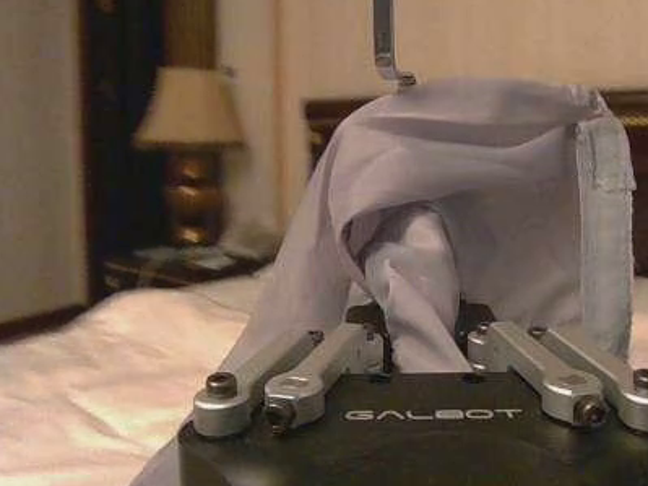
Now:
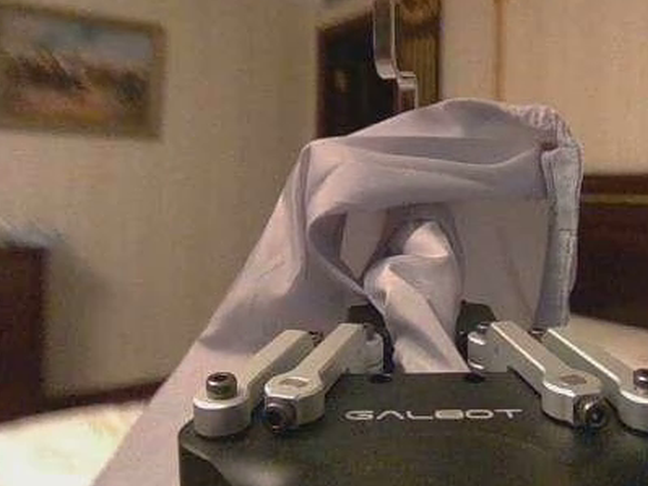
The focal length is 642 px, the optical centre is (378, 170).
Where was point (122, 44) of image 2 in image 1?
out of view
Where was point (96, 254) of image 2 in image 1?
out of view
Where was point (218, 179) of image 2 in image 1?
out of view
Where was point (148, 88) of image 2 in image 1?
out of view
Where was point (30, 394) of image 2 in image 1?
out of view
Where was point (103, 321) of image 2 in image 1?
out of view
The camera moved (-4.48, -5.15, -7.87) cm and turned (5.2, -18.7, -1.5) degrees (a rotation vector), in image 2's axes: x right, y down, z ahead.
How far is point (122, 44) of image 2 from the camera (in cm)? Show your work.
In image 1: out of view, so can't triangulate
Depth: about 335.3 cm
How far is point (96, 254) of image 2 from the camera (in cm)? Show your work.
In image 1: out of view, so can't triangulate
Depth: about 326.8 cm
